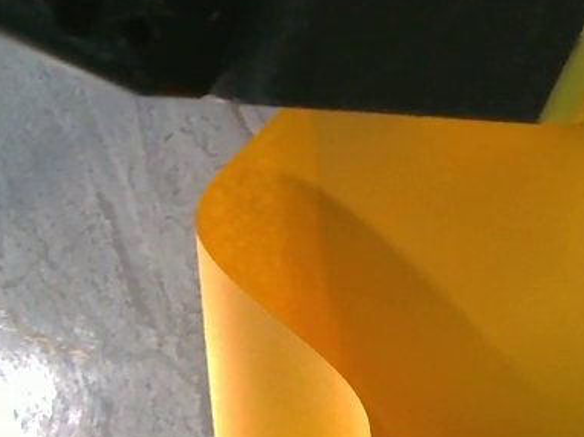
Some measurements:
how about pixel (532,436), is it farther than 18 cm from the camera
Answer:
No.
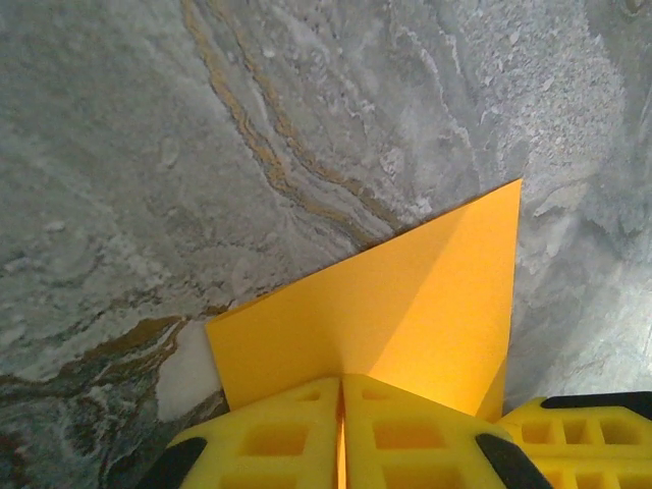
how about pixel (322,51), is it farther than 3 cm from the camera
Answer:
Yes.
